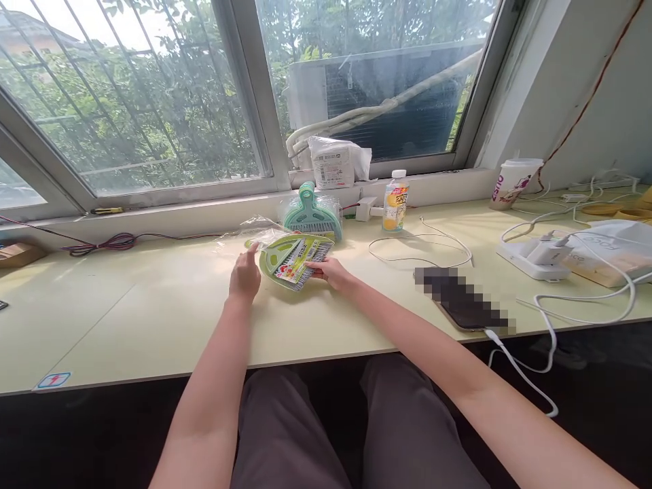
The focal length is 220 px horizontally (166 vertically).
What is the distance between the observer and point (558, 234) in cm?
45.0

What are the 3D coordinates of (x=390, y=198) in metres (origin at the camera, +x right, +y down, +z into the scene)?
(0.169, -0.161, 0.608)

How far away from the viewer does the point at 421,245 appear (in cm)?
59.6

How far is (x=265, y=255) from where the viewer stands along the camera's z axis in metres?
0.483

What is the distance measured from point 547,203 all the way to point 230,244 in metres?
1.023

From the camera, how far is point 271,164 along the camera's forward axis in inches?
28.41

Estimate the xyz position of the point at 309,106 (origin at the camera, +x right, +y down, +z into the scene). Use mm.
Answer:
(-63, -664, 788)

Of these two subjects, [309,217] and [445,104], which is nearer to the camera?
[309,217]

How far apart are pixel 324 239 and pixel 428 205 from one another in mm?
596

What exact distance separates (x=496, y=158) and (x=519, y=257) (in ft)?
1.793

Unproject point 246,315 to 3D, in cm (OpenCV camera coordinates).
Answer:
(-14.0, 16.4, 36.1)

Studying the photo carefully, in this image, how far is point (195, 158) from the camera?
1216 millimetres

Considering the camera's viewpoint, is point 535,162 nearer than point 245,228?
No

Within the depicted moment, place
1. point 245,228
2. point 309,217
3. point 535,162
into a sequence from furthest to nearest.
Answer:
point 535,162, point 309,217, point 245,228

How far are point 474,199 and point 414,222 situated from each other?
379 mm

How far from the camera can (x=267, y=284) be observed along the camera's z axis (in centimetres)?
46.9

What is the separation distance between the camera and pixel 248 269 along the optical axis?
1.298 ft

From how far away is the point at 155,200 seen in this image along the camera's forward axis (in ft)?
2.356

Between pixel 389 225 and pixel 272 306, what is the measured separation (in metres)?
0.451

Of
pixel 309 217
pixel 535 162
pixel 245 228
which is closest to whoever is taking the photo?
pixel 245 228

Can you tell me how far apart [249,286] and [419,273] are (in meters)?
0.343

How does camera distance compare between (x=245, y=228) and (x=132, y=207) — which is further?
(x=132, y=207)

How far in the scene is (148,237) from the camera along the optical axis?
2.360ft
